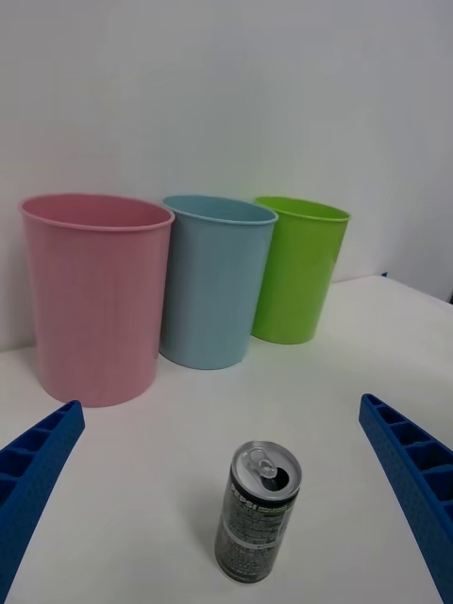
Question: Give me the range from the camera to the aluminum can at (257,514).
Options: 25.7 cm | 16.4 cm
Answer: 25.7 cm

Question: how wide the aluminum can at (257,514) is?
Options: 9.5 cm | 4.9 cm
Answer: 4.9 cm

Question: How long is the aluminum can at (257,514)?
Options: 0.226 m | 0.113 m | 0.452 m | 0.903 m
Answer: 0.113 m

